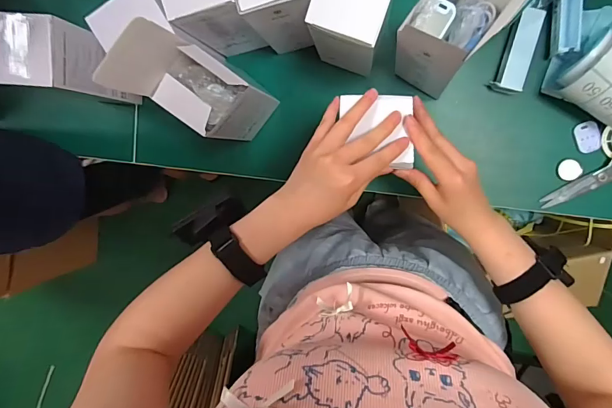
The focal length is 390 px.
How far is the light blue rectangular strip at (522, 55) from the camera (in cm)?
50.6
